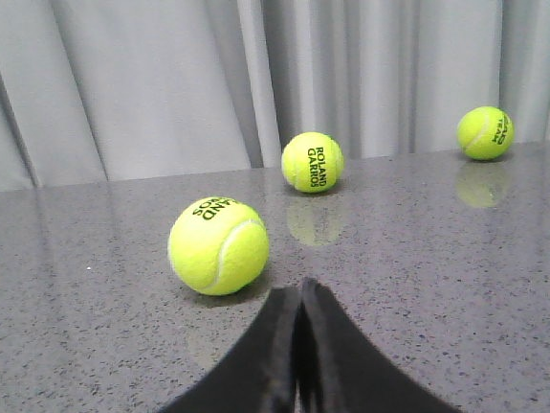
Let's figure out how wide the tennis ball @ (x=217, y=240) is. Tell me briefly.
Answer: Roughly 6.7 cm.
What's the distance to the tennis ball @ (x=217, y=240) from the camera position? Tell me briefly.
Answer: Somewhere near 30.1 cm.
